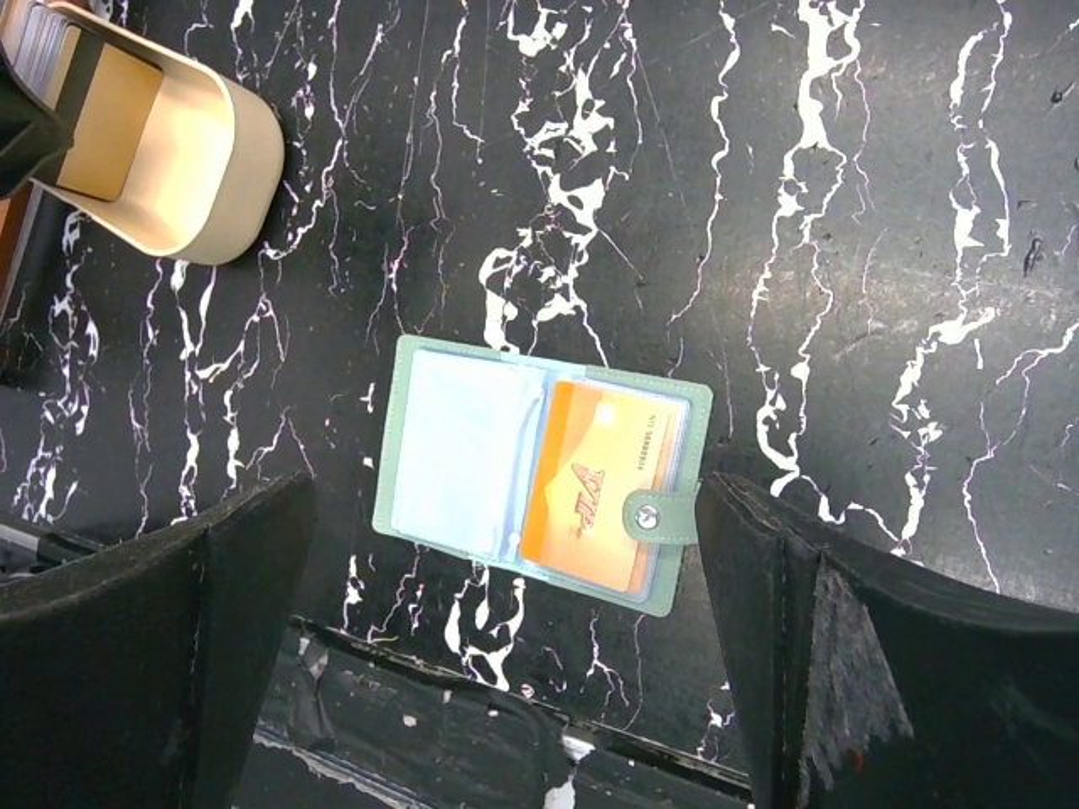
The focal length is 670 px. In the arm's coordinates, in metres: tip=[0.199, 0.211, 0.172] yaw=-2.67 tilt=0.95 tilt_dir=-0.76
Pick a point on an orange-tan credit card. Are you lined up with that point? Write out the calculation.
Orange-tan credit card: pixel (604, 437)
Spot straight below the gripper: (660, 449)
Offset right in the picture ~ -0.025 m
Offset up in the picture ~ 0.005 m
Picture right, in the arm's axes = (cos(yaw), sin(yaw)) = (cos(-2.67), sin(-2.67)) = (-0.891, -0.454)
Picture up, in the arm's axes = (-sin(yaw), cos(yaw)) = (0.454, -0.891)
Move = offset right * picture right + offset up * picture up = -0.025 * (-0.891, -0.454) + 0.005 * (0.454, -0.891) = (0.025, 0.007) m
Target = tip + move = (0.199, 0.211) + (0.025, 0.007) = (0.224, 0.218) m
Length of the move = sqrt(0.025**2 + 0.007**2) = 0.026 m
Lined up (within 0.02 m)? 0.026 >= 0.02, so no
